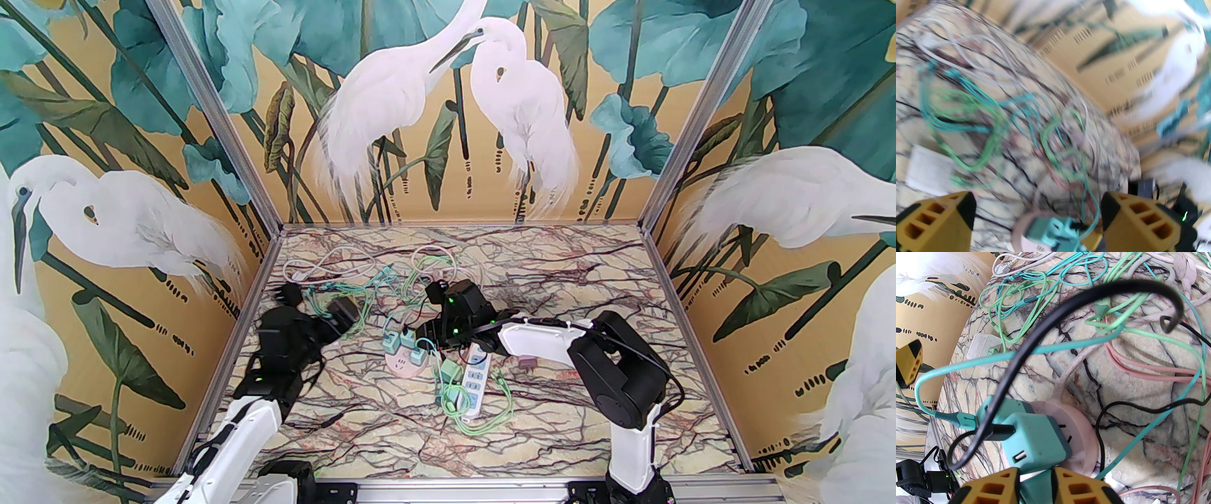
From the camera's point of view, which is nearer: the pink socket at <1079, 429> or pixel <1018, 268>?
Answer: The pink socket at <1079, 429>
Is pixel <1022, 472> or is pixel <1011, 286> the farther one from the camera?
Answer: Pixel <1011, 286>
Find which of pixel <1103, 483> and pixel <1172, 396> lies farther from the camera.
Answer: Pixel <1172, 396>
